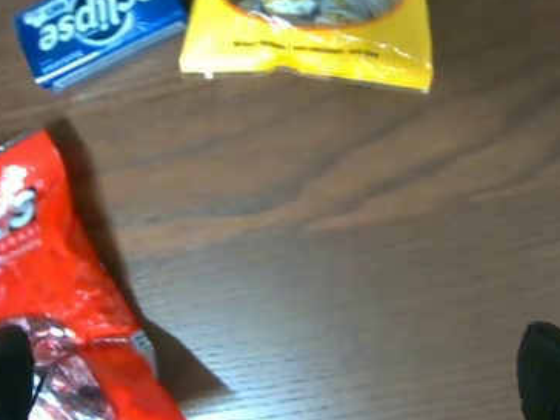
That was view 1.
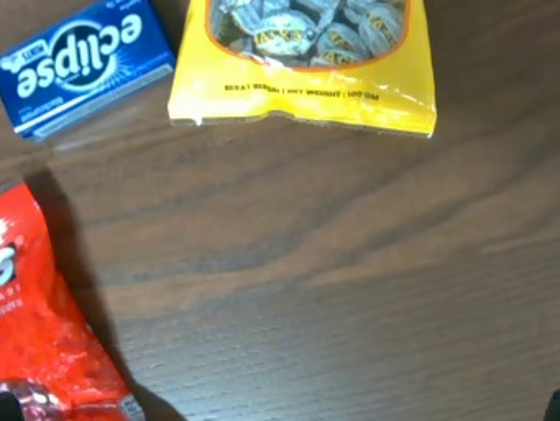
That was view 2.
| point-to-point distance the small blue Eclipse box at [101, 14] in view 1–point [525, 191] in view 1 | 0.21m. |
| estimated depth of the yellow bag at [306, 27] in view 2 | 0.22m. |
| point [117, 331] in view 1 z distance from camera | 0.23m. |
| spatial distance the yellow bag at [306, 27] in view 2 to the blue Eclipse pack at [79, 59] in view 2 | 0.10m. |
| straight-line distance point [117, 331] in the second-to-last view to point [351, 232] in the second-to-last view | 0.12m. |
